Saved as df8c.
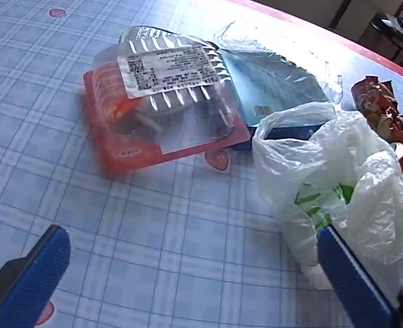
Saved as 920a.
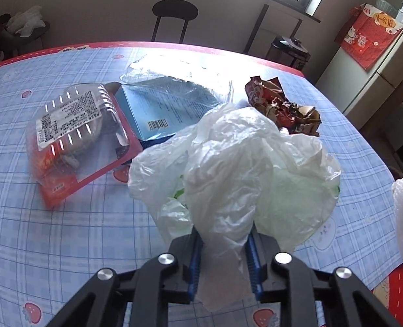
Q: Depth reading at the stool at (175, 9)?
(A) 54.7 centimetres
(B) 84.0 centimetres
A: B
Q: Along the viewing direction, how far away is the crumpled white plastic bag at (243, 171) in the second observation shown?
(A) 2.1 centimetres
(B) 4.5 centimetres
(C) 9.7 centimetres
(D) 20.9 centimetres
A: C
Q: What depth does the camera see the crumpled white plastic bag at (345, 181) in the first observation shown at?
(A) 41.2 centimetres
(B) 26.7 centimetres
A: B
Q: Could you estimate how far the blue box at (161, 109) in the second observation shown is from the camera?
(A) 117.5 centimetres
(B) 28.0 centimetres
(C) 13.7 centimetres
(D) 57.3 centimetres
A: B
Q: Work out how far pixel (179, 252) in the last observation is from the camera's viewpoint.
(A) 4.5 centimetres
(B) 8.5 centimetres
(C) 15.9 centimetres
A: B
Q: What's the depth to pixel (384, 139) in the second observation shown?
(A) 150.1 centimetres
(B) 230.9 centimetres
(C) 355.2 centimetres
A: B
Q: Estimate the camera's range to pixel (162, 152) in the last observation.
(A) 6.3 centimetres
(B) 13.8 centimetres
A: B
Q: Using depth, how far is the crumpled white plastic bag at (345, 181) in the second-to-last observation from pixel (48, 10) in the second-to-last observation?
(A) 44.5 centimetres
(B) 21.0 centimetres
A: A
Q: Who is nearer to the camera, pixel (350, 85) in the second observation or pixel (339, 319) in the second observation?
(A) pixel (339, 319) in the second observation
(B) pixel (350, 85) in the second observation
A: A
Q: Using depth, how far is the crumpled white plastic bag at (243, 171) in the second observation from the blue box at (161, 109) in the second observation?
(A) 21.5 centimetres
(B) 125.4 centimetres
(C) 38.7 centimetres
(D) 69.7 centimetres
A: A
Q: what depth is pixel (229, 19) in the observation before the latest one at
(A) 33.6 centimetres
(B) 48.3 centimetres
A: B
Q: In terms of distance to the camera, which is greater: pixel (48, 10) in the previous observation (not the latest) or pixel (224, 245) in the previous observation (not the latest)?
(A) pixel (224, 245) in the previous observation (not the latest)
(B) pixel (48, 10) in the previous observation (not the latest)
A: B
